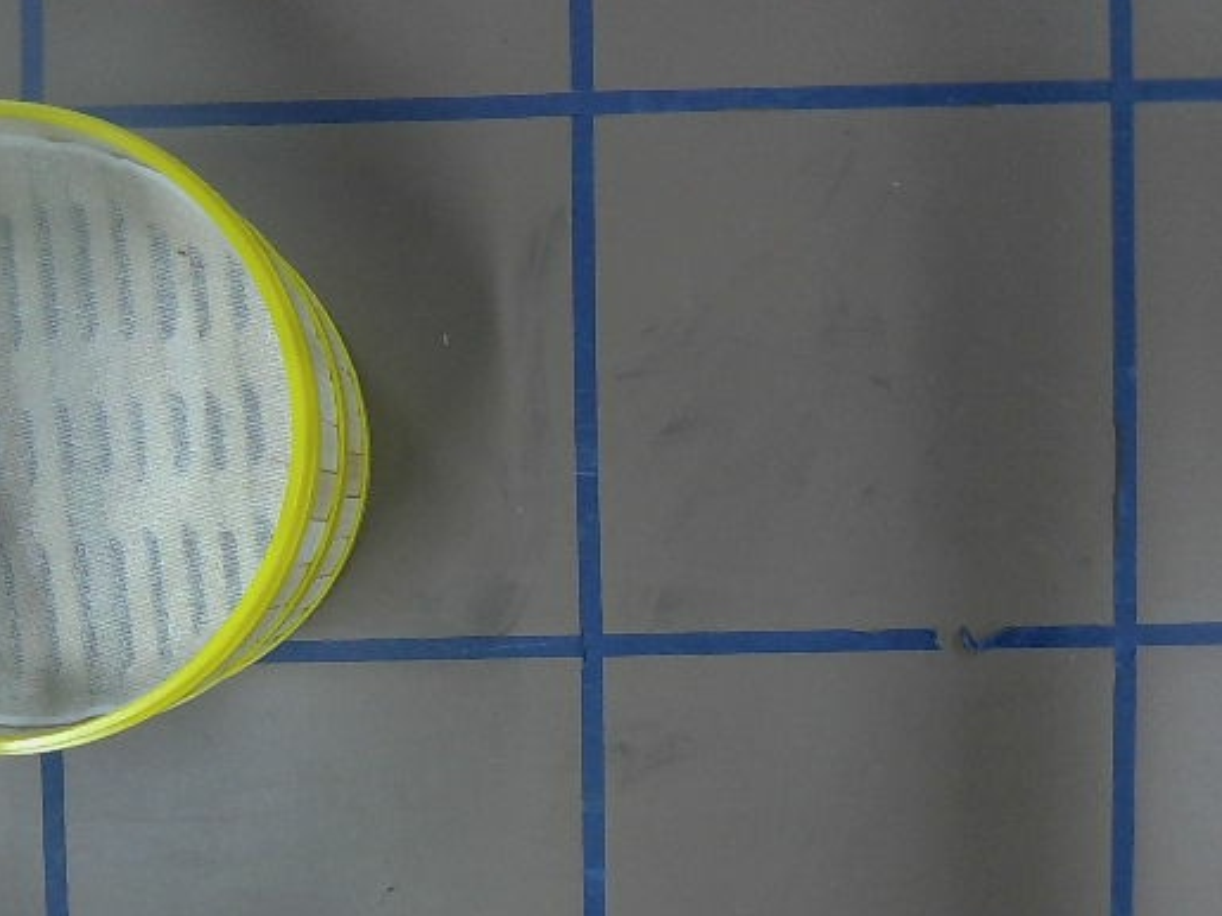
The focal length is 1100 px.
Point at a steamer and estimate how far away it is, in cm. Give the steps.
Pixel: (309, 350)
Opposite edges: (60, 110), (60, 748)
Apparent size = 748 - 110 = 638 px
True size ~ 21.4 cm
Depth = focal length * true size / apparent size = 1100 * 21.4 / 638 = 36.9 cm
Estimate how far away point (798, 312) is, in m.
0.482
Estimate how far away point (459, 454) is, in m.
0.486
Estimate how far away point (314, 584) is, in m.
0.440
